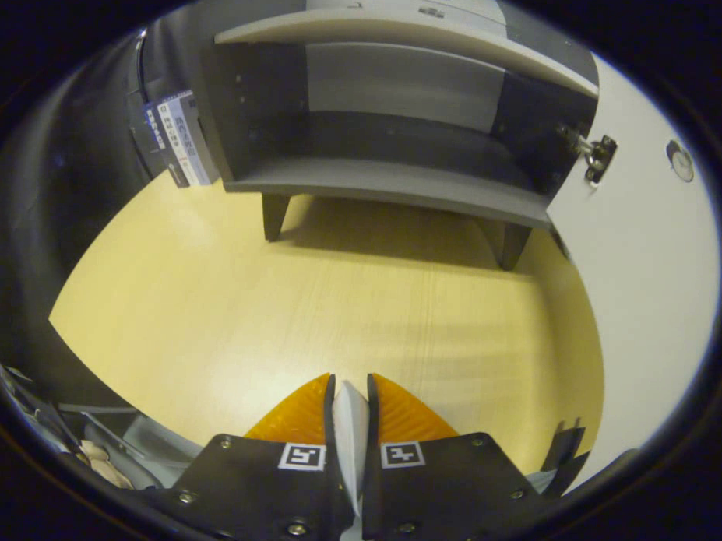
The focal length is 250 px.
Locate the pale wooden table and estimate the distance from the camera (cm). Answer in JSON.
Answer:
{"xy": [285, 303], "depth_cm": 28.0}

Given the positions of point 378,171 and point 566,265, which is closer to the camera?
point 378,171

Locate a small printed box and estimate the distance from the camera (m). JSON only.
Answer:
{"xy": [182, 139], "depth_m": 0.333}

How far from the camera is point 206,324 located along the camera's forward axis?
0.262m

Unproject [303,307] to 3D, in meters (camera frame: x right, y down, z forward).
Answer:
(-0.064, 0.047, 0.276)

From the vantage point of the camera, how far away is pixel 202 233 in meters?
0.350

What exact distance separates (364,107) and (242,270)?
0.389 m

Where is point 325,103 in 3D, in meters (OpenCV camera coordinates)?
(-0.062, -0.361, 0.378)

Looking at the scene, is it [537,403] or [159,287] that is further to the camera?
[159,287]

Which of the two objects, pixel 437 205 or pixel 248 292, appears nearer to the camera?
pixel 437 205

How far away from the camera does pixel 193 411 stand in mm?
196

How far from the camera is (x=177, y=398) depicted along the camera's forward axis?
0.202 metres

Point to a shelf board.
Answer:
[394,38]

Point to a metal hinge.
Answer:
(593, 155)

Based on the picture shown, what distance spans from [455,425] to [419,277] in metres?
0.196

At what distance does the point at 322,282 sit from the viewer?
0.295 meters

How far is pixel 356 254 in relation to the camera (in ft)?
1.043

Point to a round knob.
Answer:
(681, 161)

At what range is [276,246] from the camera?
32.8 centimetres

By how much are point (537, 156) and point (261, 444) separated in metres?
0.390

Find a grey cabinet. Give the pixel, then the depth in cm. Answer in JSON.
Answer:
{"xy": [386, 116], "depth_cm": 37.1}

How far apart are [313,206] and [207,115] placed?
0.234 metres

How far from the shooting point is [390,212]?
36.8 cm
